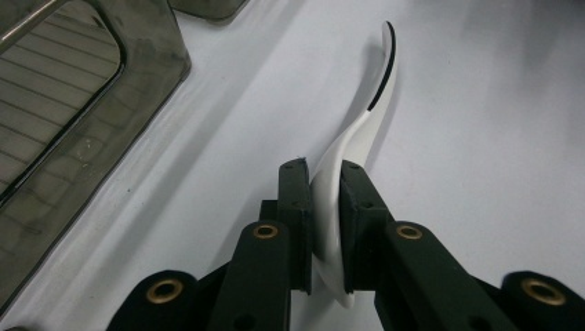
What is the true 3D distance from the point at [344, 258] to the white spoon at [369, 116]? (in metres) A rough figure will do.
0.07 metres.

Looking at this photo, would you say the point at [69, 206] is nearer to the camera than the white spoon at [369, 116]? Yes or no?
Yes.

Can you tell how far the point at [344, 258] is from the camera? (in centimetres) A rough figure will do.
8 centimetres.

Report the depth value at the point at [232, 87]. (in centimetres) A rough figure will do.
15 centimetres.

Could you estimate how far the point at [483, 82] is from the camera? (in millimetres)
153 millimetres.

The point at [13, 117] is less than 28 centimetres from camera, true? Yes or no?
Yes.

